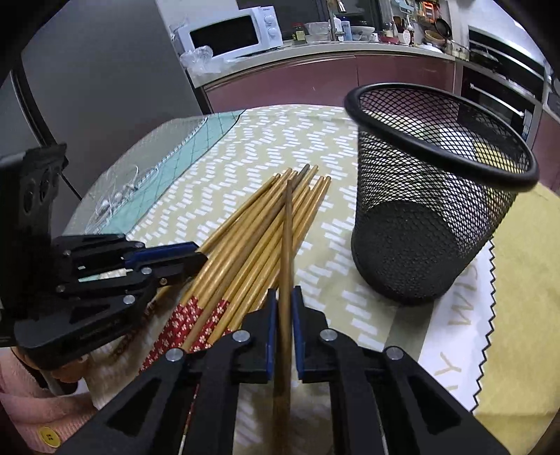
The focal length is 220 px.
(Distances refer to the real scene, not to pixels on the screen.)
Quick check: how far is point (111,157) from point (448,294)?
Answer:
Roughly 80.8 cm
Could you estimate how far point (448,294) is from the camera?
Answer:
Roughly 10.3 cm
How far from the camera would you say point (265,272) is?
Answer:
Roughly 14.0 cm
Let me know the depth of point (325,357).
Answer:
Roughly 7.1 cm
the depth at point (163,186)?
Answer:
Roughly 25.2 cm
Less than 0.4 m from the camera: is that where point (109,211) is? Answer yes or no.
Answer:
Yes
